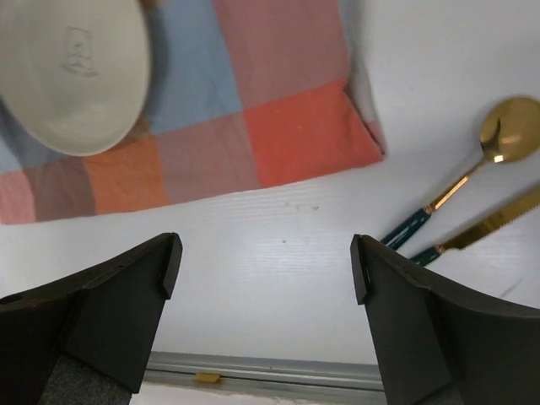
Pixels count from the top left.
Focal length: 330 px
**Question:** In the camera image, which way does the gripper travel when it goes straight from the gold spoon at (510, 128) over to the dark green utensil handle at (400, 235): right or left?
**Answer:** Left.

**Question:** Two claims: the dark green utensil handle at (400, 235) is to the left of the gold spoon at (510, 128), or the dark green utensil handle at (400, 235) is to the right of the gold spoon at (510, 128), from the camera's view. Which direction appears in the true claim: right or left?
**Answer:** Left.

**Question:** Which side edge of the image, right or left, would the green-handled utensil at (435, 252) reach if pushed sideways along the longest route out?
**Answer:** Left.

